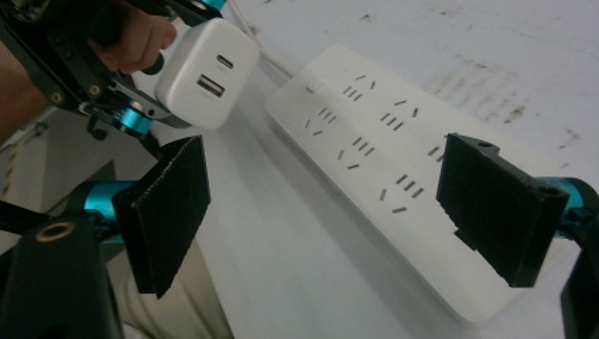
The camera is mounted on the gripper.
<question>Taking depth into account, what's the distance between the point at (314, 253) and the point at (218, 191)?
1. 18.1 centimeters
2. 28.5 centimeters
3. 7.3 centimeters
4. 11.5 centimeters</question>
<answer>4.</answer>
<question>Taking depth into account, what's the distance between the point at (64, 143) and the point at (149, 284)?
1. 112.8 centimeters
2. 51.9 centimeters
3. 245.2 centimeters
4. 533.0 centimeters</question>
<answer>3.</answer>
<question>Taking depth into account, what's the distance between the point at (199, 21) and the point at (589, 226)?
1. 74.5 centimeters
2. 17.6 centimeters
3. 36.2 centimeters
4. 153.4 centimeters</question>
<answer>2.</answer>
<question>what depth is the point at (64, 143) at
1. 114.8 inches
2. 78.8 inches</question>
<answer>2.</answer>
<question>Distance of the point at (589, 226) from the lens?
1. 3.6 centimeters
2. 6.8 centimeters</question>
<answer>2.</answer>
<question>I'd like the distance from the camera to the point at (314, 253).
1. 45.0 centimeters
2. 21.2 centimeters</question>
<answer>2.</answer>
